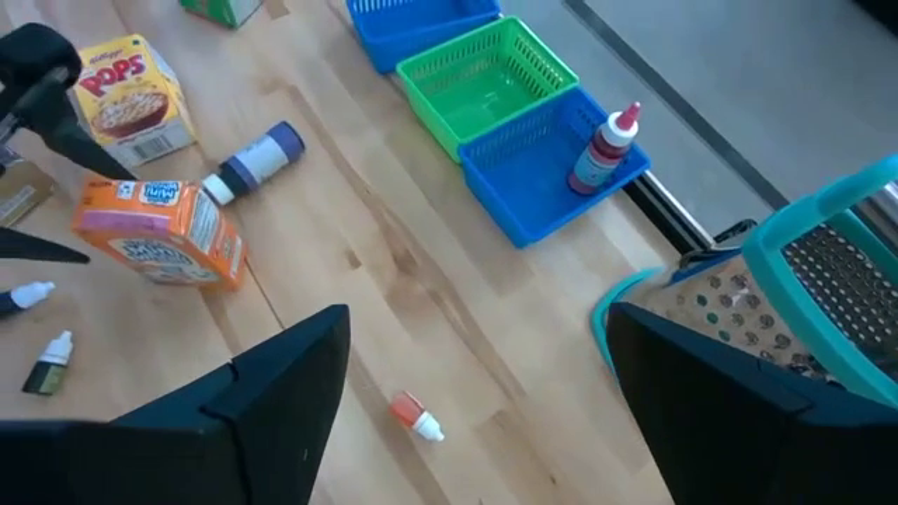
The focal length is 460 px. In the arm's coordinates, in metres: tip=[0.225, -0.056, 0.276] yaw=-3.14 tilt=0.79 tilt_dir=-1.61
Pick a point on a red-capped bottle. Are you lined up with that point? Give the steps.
Red-capped bottle: at (606, 152)
Where the gripper would land if lowered straight down: (444, 421)
Gap right in the image ≈ 0.138 m
Gap up in the image ≈ 0.219 m
Image right, in the arm's axes = (cos(yaw), sin(yaw)) = (cos(-3.14), sin(-3.14)) = (-1.000, -0.002)
Image up, in the arm's axes = (-sin(yaw), cos(yaw)) = (0.002, -1.000)
Move = gap right × image right + gap up × image up = 0.138 × (-1.000, -0.002) + 0.219 × (0.002, -1.000) = (-0.138, -0.219) m
New position = tip + move = (0.225, -0.056) + (-0.138, -0.219) = (0.087, -0.275) m
Length of the move = √((-0.138)² + (-0.219)²) = 0.259 m
Lined up (within 0.02 m)? 0.259 ≥ 0.02, so no
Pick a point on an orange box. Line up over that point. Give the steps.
Orange box: at (155, 222)
Where the gripper would land if lowered straight down: (444, 421)
Gap right in the image ≈ -0.187 m
Gap up in the image ≈ 0.104 m
Image right, in the arm's axes = (cos(yaw), sin(yaw)) = (cos(-3.14), sin(-3.14)) = (-1.000, -0.002)
Image up, in the arm's axes = (-sin(yaw), cos(yaw)) = (0.002, -1.000)
Move = gap right × image right + gap up × image up = -0.187 × (-1.000, -0.002) + 0.104 × (0.002, -1.000) = (0.187, -0.104) m
New position = tip + move = (0.225, -0.056) + (0.187, -0.104) = (0.412, -0.160) m
Length of the move = √(0.187² + (-0.104)²) = 0.214 m
Lined up to begin with (within 0.02 m)? 0.214 ≥ 0.02, so no
